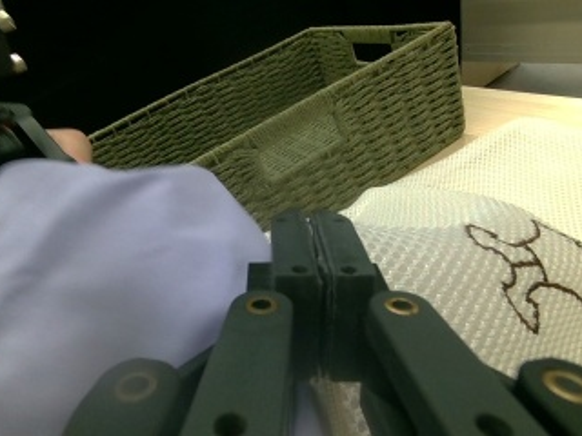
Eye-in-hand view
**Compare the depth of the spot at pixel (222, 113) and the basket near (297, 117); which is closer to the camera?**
The basket near (297, 117).

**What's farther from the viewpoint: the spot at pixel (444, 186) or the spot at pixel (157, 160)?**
The spot at pixel (157, 160).

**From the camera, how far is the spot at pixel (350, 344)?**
~82mm.

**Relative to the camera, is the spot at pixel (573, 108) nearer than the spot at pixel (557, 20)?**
Yes.

